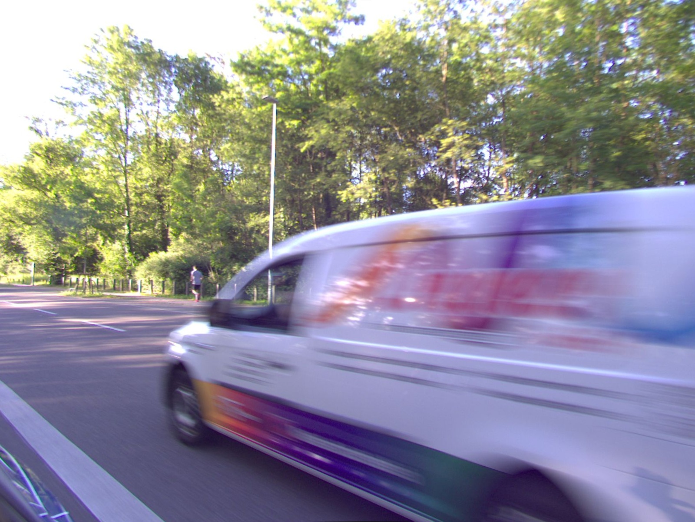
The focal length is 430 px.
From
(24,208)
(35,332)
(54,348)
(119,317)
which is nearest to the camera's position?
(54,348)

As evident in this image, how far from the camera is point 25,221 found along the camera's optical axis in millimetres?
39152

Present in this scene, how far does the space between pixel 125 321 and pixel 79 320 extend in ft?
4.46

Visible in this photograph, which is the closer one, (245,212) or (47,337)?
(47,337)

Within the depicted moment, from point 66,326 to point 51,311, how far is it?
17.6 feet

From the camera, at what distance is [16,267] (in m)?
63.5

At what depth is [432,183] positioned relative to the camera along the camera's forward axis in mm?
29869

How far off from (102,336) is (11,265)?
6884cm

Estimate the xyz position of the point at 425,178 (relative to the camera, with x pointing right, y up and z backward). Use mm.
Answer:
(5145, 5266, -28248)

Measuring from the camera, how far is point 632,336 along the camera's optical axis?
1.48m

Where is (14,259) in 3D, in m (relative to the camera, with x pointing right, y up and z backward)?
(-43.61, 0.16, -59.25)

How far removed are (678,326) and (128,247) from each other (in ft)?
124

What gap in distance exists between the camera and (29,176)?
40035 millimetres

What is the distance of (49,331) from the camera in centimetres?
1118

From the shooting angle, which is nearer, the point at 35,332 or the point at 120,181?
the point at 35,332

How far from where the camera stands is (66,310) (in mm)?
16694

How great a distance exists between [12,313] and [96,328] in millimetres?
6790

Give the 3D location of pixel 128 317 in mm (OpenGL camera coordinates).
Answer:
(-7053, -1765, -14407)

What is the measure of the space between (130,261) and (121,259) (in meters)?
1.43

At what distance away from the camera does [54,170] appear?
4112 centimetres

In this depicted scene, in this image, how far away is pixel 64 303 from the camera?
66.8 ft

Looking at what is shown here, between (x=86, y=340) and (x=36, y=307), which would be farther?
(x=36, y=307)

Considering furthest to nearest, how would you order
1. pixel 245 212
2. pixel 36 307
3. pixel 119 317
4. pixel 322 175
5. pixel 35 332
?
pixel 322 175
pixel 245 212
pixel 36 307
pixel 119 317
pixel 35 332
